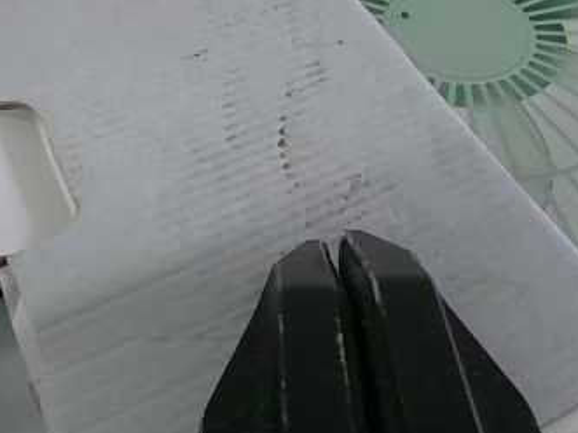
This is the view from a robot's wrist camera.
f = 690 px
- What's the camera's distance to point [126, 381]?
(1) 93 millimetres (2) 196 millimetres
- 1
- Which is farther away in this picture, point [346, 414] or point [220, 241]?
(1) point [220, 241] (2) point [346, 414]
- 1
- Determine the distance from point [550, 138] to point [177, 67].
(1) 103 millimetres (2) 69 millimetres (3) 153 millimetres (4) 46 millimetres
- 2
